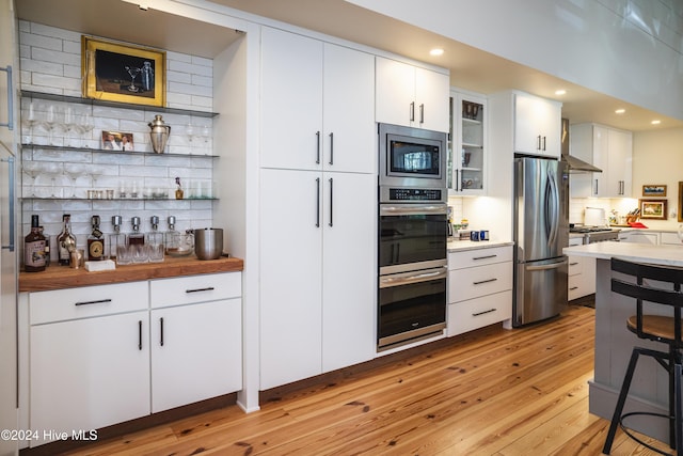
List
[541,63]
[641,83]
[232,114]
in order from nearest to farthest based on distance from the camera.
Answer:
[232,114], [541,63], [641,83]

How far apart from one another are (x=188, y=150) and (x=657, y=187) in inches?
267

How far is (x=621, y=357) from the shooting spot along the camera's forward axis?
2.47m

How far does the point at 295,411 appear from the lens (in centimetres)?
264

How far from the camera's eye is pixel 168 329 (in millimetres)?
2416

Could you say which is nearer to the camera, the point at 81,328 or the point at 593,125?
the point at 81,328

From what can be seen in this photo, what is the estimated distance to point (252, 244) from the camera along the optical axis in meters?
2.62

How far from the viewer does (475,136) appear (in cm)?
443

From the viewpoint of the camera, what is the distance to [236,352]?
265 cm

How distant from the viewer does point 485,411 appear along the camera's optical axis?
263cm

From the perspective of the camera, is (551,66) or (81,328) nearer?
(81,328)

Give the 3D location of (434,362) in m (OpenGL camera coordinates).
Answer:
(0.74, -1.07, -3.45)

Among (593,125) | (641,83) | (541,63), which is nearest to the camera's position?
(541,63)

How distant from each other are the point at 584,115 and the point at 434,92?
3.03 m

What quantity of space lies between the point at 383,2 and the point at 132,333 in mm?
2360

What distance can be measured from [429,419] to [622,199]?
5947mm

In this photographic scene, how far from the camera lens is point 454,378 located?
3133 mm

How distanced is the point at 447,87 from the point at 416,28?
969 mm

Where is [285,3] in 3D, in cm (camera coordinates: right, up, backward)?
(-32, 126, -244)

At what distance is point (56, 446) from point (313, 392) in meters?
1.44

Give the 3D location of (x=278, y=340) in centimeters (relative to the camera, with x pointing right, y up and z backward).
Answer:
(-40, -71, -274)

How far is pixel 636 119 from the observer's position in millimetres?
5703
